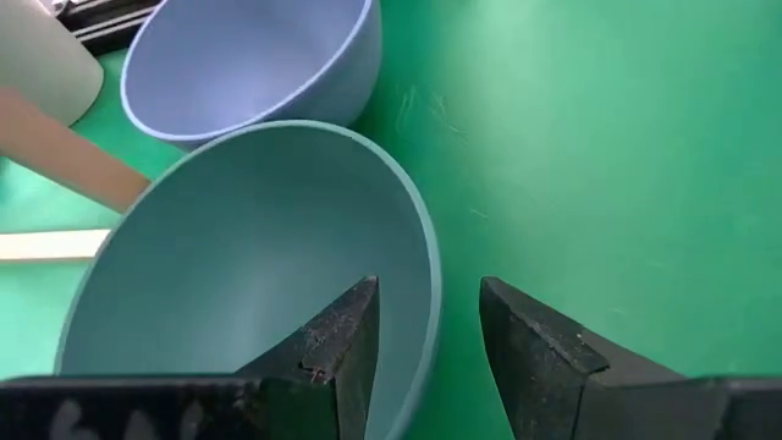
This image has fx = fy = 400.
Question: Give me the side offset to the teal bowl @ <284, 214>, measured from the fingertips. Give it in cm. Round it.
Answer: left: 6 cm

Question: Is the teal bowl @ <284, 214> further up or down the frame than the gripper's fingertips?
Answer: up

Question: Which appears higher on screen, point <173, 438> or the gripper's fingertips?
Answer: the gripper's fingertips

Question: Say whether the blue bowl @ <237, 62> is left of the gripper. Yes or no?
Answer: yes

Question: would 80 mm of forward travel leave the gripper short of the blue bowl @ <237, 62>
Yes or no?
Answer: yes

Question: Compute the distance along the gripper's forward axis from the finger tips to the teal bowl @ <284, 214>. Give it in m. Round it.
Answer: roughly 0.08 m

